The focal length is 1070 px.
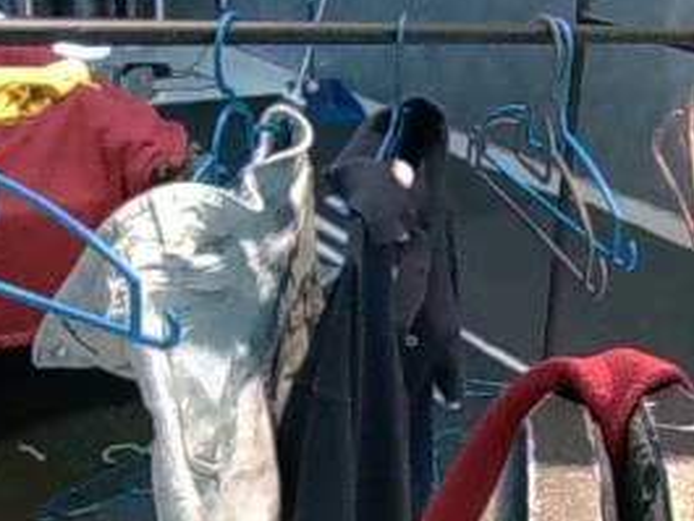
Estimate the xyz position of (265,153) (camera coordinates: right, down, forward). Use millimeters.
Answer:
(-57, -78, 790)

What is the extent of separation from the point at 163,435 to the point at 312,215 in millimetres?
201

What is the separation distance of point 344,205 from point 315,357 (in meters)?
0.12

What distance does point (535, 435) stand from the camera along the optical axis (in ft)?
0.28

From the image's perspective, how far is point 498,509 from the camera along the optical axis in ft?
0.27

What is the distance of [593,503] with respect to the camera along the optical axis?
79 mm

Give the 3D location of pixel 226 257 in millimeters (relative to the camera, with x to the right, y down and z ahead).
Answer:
(-80, -2, 753)

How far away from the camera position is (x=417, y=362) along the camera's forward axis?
2.738ft

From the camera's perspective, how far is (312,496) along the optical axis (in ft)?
2.69

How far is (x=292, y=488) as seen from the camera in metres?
0.83

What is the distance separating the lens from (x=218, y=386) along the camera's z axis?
0.73 m

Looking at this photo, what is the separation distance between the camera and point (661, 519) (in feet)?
0.26

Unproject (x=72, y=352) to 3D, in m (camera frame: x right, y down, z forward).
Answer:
(-0.196, 0.067, 0.813)

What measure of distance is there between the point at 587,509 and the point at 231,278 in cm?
67.9

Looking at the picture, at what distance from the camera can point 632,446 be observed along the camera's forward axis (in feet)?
0.29
